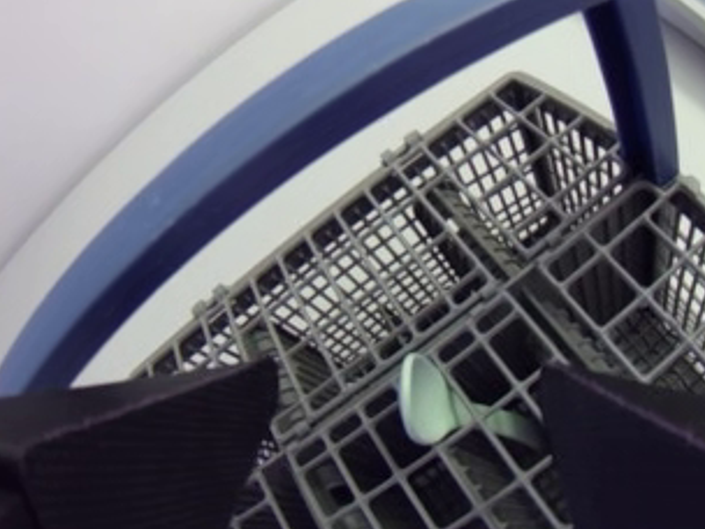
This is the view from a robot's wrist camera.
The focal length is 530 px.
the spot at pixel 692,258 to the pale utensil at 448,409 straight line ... 8.4 centimeters
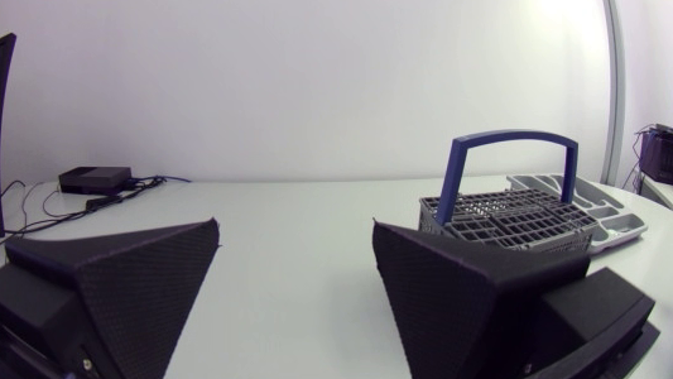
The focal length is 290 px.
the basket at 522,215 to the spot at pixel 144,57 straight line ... 93.6 centimeters
